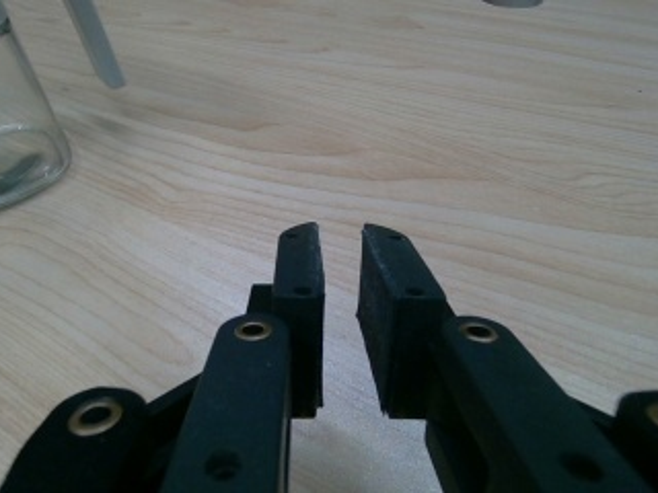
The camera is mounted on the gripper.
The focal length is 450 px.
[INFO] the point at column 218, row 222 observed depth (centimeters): 19.0
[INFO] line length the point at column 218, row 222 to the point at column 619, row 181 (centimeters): 18.3
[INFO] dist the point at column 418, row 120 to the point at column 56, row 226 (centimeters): 18.7
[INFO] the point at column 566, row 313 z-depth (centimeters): 16.1
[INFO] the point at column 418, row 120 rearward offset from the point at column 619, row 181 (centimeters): 3.4
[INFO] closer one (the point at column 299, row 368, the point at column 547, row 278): point at column 299, row 368
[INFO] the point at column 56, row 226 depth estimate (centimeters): 18.7
